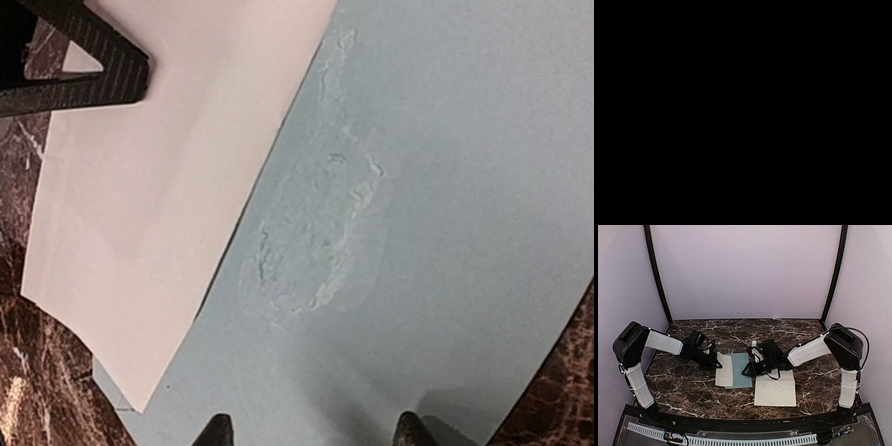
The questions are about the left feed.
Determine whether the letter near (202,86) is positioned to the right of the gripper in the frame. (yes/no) No
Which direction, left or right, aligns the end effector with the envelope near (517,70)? Right
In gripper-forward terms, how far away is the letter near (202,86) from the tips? 8.1 cm
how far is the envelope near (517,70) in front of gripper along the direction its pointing 3.3 cm
